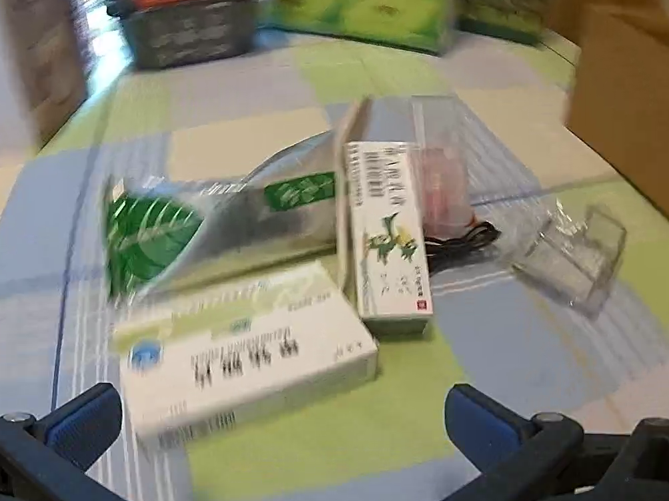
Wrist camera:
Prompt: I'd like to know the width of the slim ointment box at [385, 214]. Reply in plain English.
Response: The slim ointment box at [385, 214] is roughly 41 millimetres across.

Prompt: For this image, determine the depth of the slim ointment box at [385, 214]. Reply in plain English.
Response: The z-distance from the camera to the slim ointment box at [385, 214] is 280 millimetres.

